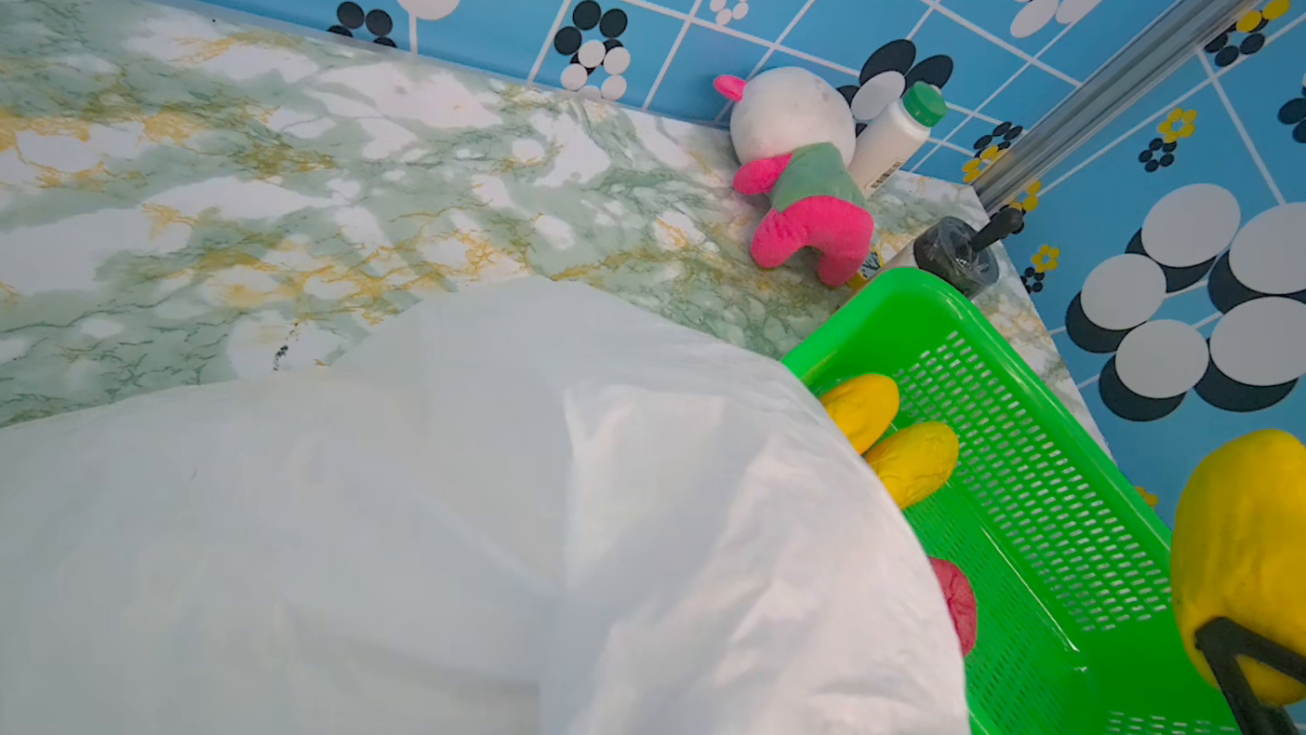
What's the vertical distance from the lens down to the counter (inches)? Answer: roughly 13.3 inches
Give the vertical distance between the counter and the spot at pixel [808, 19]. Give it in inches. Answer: roughly 3.7 inches
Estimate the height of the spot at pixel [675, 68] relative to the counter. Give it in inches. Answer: roughly 0.9 inches
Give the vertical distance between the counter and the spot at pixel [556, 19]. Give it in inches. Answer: roughly 1.4 inches
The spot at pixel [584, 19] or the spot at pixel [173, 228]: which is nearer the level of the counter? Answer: the spot at pixel [173, 228]
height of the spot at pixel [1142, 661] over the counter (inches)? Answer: roughly 1.4 inches
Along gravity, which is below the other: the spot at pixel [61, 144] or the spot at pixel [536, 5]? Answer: the spot at pixel [61, 144]
